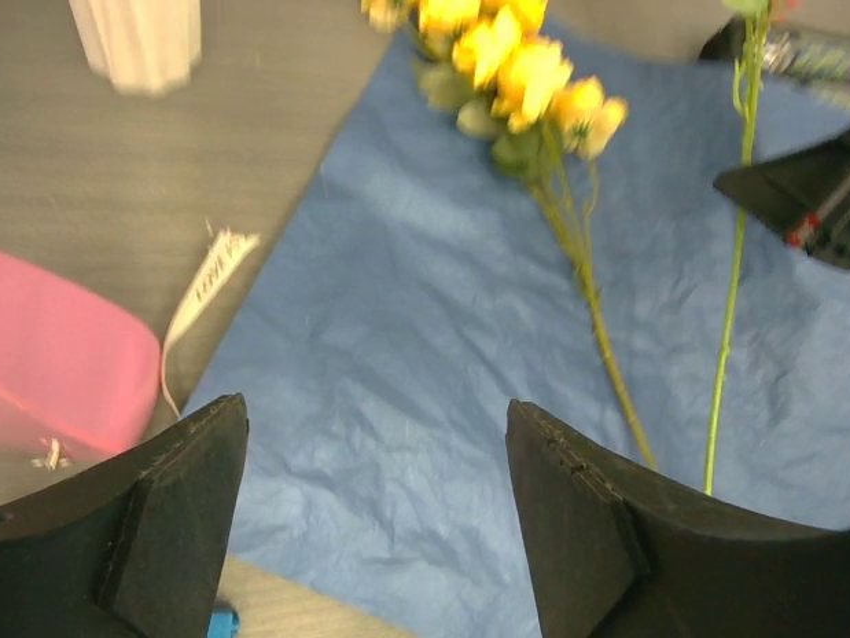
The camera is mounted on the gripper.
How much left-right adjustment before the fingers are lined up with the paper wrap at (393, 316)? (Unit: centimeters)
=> right by 1.1 centimeters
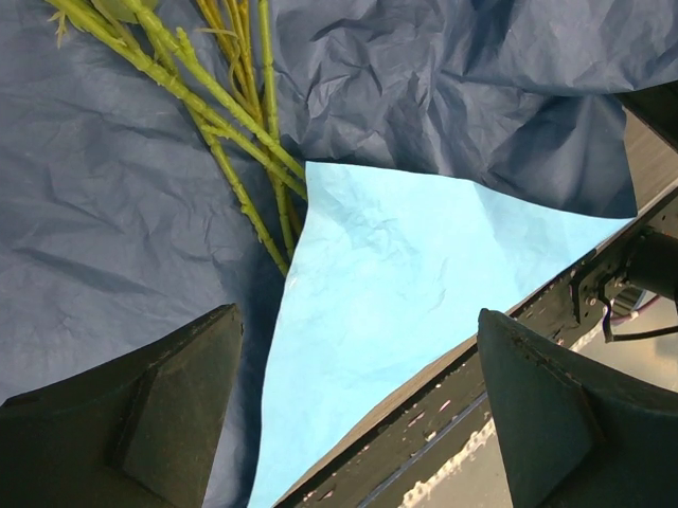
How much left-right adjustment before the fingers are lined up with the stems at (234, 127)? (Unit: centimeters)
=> left by 5.9 centimeters
